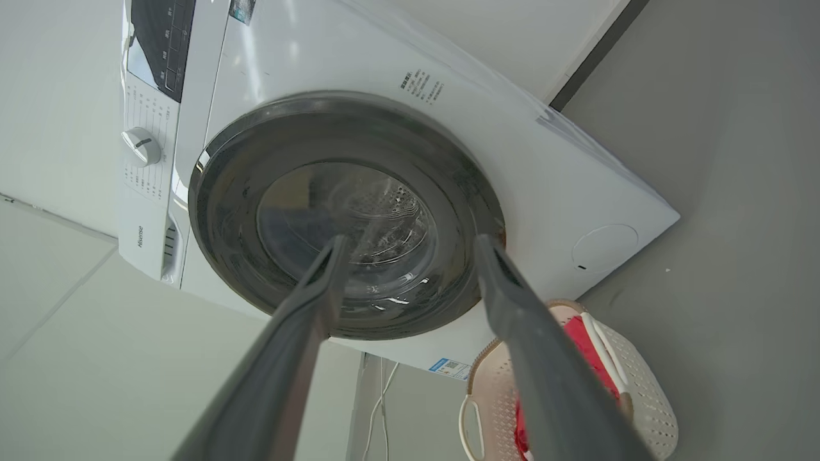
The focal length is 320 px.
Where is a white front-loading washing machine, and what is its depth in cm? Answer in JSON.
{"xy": [320, 127], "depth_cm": 37.4}
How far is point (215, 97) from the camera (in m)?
0.397
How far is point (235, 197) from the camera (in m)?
0.457
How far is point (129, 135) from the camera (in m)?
0.424
